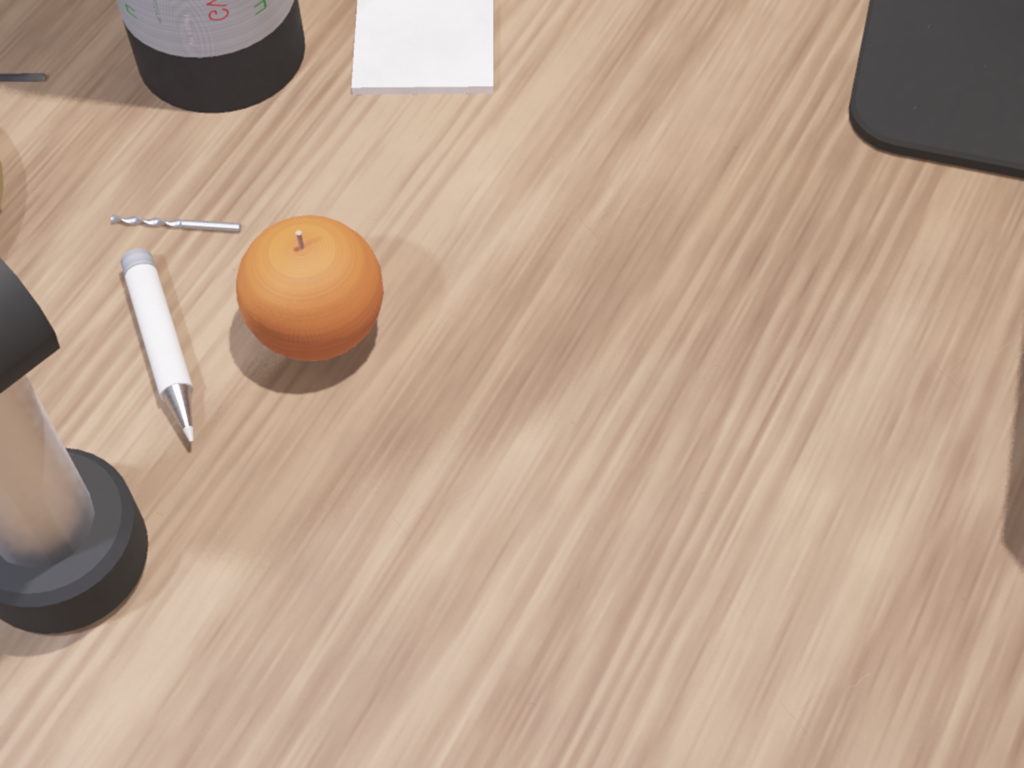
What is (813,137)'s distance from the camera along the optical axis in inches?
29.20

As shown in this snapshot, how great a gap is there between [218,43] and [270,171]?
0.216ft

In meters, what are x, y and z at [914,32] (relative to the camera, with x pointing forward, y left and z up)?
(0.766, -0.208, 0.182)

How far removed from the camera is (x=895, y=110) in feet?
2.42

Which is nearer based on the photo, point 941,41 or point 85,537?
point 85,537

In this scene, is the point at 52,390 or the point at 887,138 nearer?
the point at 52,390

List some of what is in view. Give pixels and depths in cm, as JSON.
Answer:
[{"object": "marker", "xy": [159, 336], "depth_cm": 66.3}]

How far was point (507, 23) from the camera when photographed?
785 mm

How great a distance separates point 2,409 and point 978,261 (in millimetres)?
446

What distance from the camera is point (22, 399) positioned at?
509 millimetres

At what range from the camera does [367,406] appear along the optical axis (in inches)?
25.99

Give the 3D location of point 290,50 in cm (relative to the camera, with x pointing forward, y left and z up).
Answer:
(75.1, 11.2, 16.9)

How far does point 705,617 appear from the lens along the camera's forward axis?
60.6cm

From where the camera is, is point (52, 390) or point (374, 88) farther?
point (374, 88)

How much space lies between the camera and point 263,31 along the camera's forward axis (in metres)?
0.72

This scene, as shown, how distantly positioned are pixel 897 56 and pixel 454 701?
1.325 ft

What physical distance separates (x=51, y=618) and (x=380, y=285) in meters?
0.20

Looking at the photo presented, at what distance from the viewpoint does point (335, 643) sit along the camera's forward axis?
0.60 meters
